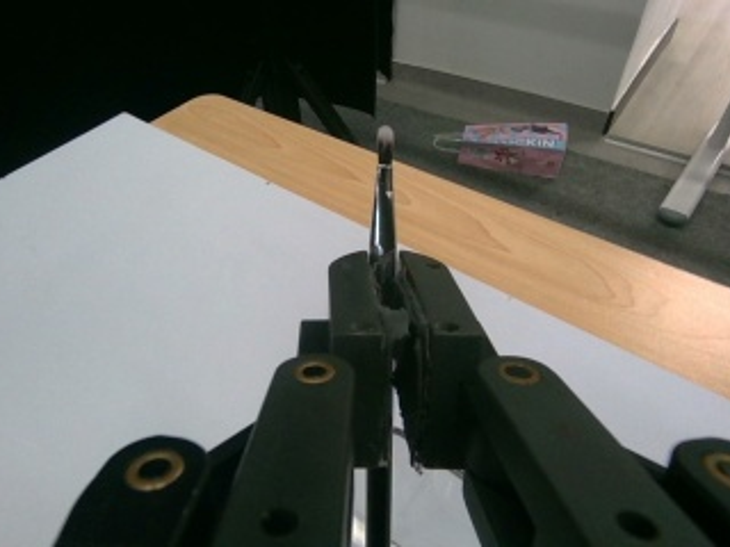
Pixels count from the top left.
1. I'd like the distance from the camera to the point at (610,217). Tell me briefly.
It's about 1.29 meters away.
2. How far is the point at (635,74) located from the point at (628,58)? Tell me briefly.
Approximately 0.23 meters.
3. For the point at (715,178) and the point at (101,459), which is farther from the camera? Tell me briefly.
The point at (715,178) is further away.
4. distance camera the point at (628,58)
Tell me briefly.
1.39 meters or so.
5. Need depth of the point at (630,140) from the camera. Tell me briefly.
1.51 meters from the camera.
